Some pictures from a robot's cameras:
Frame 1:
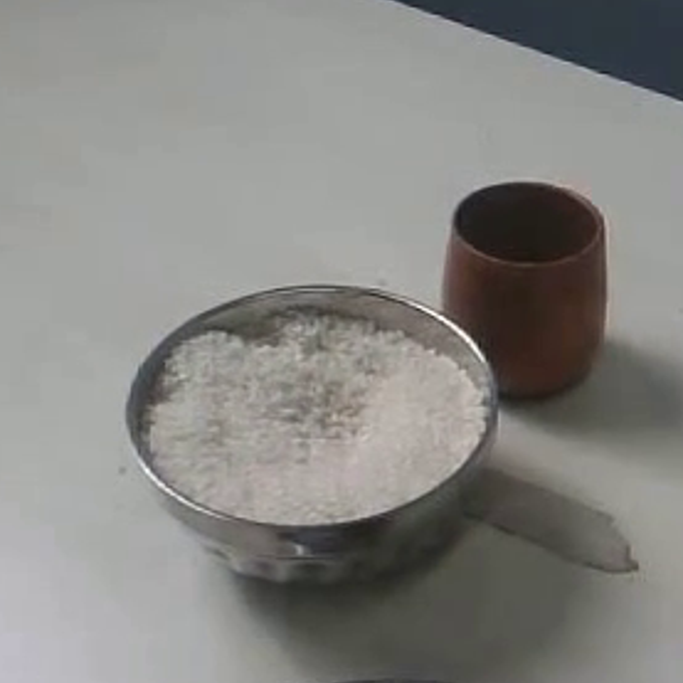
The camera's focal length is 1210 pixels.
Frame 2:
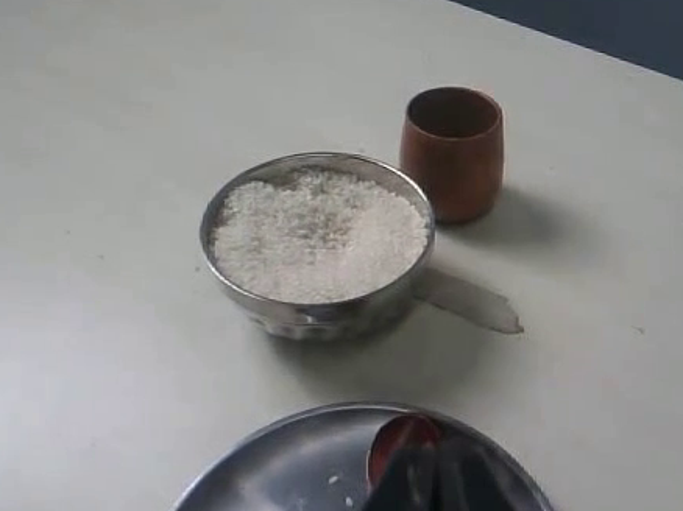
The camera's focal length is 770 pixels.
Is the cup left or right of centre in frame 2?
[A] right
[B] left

[A]

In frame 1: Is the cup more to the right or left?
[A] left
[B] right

[B]

